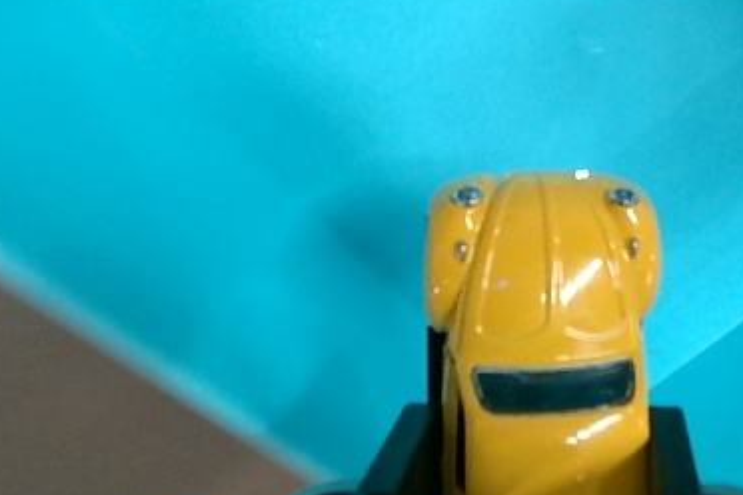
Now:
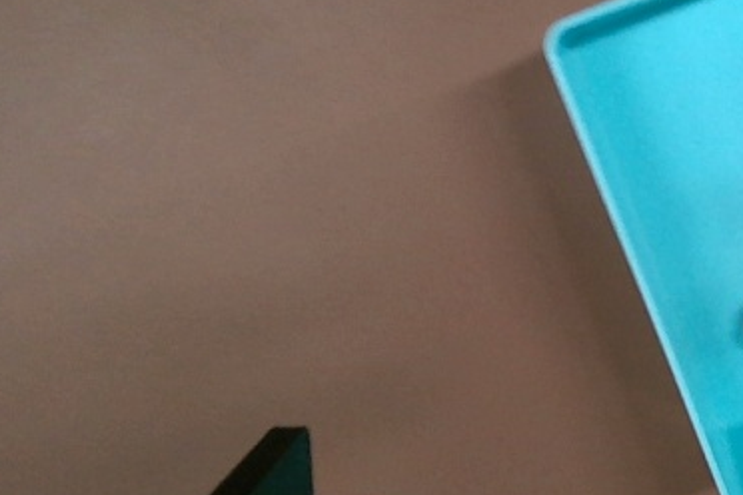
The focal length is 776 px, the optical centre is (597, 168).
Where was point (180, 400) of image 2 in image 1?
out of view
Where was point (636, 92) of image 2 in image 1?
out of view
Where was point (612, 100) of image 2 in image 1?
out of view
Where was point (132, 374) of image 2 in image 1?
out of view
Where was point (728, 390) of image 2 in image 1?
hidden
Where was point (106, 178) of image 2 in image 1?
out of view
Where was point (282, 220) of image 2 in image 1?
out of view
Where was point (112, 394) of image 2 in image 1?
out of view
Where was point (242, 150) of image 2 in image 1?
out of view
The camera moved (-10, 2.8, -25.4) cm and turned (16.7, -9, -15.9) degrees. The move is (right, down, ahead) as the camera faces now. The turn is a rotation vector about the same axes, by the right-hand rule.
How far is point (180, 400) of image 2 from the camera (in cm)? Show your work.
Match in image 1: out of view, so can't triangulate
Depth ≈ 52.6 cm
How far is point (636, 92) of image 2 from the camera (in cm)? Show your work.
Match in image 1: out of view, so can't triangulate
Depth ≈ 50.5 cm
